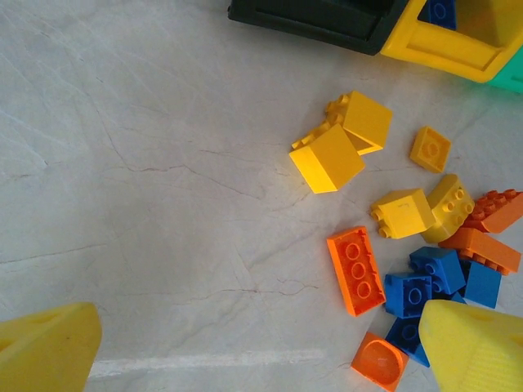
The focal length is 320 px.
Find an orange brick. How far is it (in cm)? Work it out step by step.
Position in the image: (476, 245)
Edge pixels: (476, 260), (488, 235)
Size in the image = √((488 − 476)² + (260 − 235)²) = 28 px
Actual size ≈ 2.4 cm
Depth = focal length × actual size ÷ size in the image = 320 × 2.4 ÷ 28 = 27.4 cm
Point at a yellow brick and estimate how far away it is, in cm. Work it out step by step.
Position in the image: (402, 212)
Edge pixels: (379, 223), (427, 203)
Size in the image = √((427 − 379)² + (223 − 203)²) = 52 px
Actual size ≈ 4.0 cm
Depth = focal length × actual size ÷ size in the image = 320 × 4.0 ÷ 52 = 24.6 cm
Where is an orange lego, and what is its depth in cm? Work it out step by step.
Position in the image: (349, 247)
Edge pixels: (345, 231), (368, 310)
Size in the image = √((368 − 345)² + (310 − 231)²) = 82 px
Actual size ≈ 6.5 cm
Depth = focal length × actual size ÷ size in the image = 320 × 6.5 ÷ 82 = 25.4 cm
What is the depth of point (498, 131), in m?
0.33
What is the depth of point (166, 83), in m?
0.22
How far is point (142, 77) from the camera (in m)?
0.21
